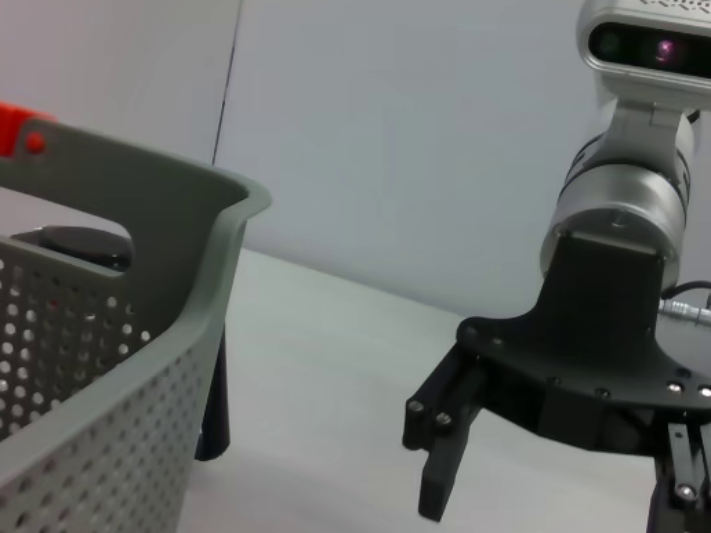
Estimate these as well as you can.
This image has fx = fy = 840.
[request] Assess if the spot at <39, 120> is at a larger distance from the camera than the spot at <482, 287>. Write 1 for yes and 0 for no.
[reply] 0
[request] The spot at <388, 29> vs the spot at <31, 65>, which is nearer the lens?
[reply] the spot at <31, 65>
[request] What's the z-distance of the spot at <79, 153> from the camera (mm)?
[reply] approx. 383 millimeters
